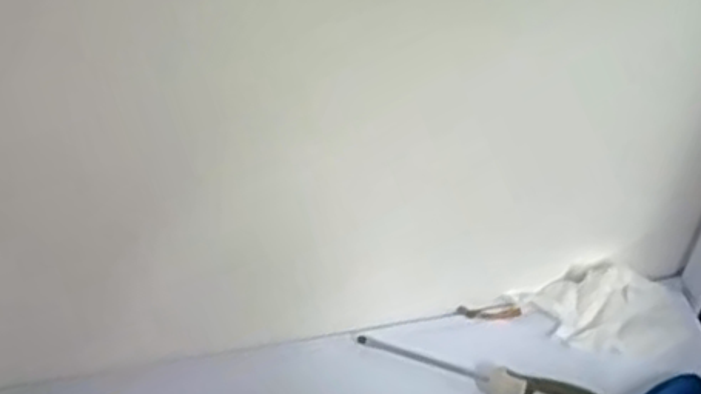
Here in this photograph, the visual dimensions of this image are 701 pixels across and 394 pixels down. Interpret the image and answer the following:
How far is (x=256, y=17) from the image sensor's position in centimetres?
79.4

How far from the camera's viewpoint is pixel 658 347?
733 millimetres

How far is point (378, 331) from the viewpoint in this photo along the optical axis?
2.444ft

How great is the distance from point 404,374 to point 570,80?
0.839ft

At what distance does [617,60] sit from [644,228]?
0.446ft

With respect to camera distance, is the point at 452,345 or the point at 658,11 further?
the point at 452,345

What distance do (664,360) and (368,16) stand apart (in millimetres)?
356

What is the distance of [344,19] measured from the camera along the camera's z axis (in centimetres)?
79.1

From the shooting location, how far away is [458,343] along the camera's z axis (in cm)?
74.8

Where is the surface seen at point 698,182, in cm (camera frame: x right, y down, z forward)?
(26.1, -1.1, 72.0)

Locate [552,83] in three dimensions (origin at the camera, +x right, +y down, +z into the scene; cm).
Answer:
(15.6, -8.8, 74.5)

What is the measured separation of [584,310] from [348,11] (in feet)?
0.995

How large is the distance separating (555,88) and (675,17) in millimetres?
110

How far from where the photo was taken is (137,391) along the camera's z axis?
72.7 centimetres

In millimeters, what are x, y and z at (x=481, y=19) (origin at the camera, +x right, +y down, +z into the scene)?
(103, -140, 759)

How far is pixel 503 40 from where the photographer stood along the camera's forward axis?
0.754 meters

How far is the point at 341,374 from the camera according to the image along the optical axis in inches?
28.45

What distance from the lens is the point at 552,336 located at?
29.24 inches

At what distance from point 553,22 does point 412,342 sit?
0.267 metres
